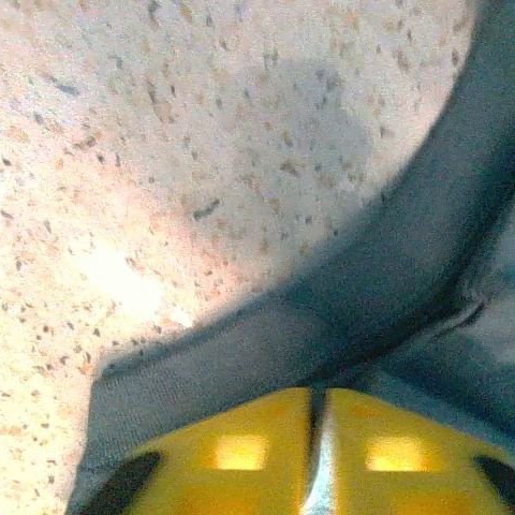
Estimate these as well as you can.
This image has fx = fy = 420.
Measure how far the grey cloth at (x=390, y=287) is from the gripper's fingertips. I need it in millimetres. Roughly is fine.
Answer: Approx. 40 mm
